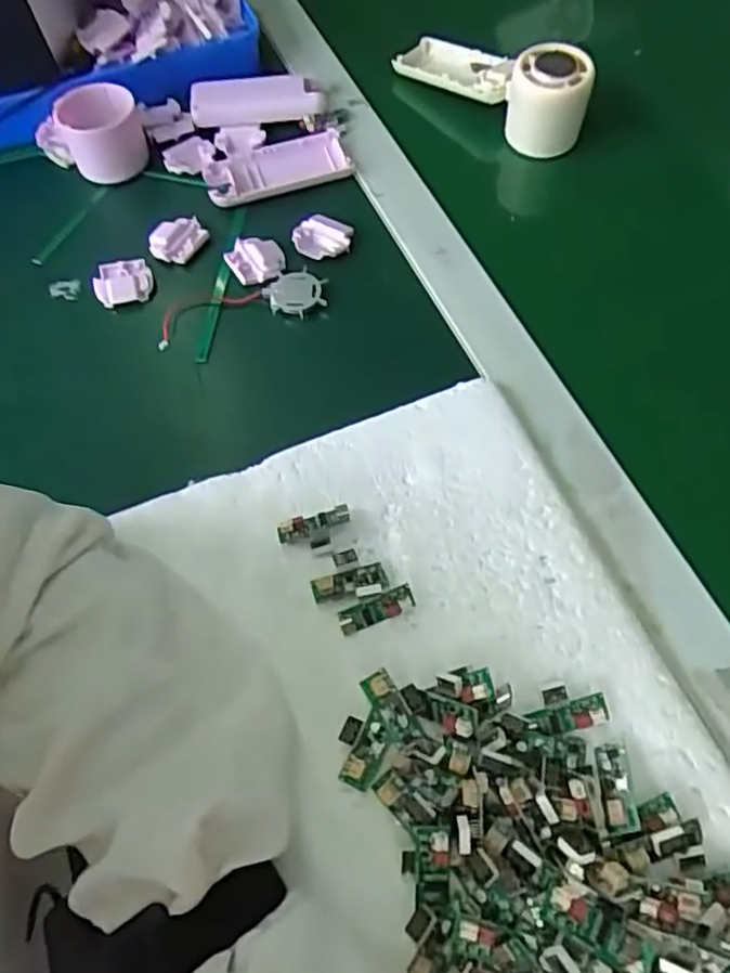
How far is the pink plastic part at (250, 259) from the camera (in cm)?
47.7
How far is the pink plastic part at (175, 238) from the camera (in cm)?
50.3
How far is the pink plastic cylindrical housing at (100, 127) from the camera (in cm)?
53.1
